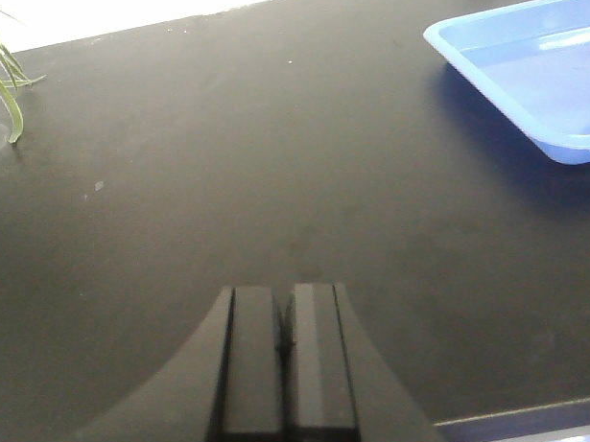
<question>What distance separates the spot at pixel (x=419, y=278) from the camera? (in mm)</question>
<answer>275 mm.</answer>
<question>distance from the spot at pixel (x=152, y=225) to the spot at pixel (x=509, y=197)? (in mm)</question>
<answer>252 mm.</answer>
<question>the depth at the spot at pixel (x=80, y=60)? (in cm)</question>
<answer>67.5 cm.</answer>
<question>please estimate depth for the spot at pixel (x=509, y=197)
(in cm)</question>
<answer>31.3 cm.</answer>
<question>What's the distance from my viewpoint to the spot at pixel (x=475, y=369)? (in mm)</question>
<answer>229 mm.</answer>
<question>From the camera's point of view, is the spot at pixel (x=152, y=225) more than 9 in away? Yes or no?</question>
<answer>Yes.</answer>
